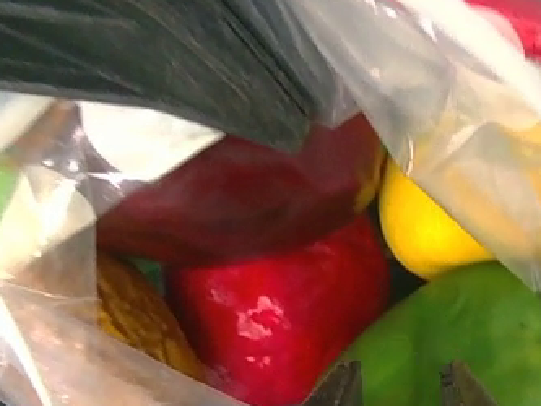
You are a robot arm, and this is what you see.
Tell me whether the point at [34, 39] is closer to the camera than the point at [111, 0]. No.
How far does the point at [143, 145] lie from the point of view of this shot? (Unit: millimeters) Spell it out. One hundred fifty millimetres.
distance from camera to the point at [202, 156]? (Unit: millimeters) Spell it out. One hundred fifty-four millimetres.
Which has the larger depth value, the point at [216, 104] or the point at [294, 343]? The point at [294, 343].
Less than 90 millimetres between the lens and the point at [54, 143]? No.
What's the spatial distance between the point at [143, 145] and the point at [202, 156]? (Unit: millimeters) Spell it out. Twelve millimetres.
